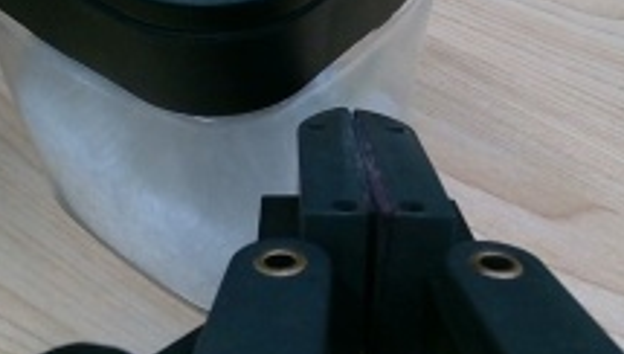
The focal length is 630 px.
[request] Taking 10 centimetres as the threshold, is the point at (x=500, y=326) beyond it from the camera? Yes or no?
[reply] no
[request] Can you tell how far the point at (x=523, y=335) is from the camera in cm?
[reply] 6.2
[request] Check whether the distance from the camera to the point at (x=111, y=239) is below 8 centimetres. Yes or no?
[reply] no
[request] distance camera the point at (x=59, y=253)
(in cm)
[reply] 15.1
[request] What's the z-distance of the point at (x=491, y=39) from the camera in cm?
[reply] 21.1
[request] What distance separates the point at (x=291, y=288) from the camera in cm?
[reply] 6.8
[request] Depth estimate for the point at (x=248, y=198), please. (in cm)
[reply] 10.8
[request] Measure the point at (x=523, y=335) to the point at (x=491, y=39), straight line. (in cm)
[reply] 16.7
